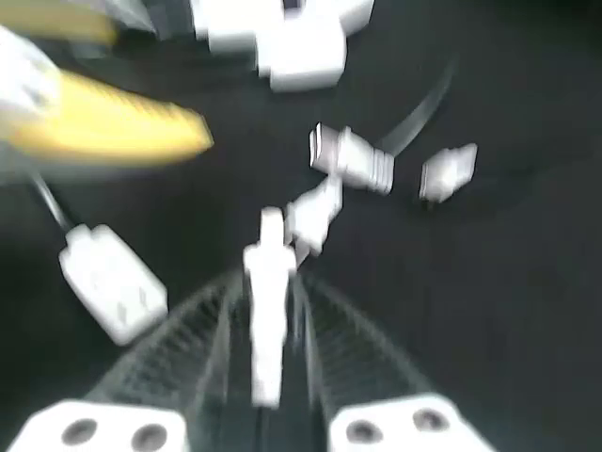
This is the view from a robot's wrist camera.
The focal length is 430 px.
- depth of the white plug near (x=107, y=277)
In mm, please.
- About 216 millimetres
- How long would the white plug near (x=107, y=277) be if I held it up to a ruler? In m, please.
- About 0.066 metres
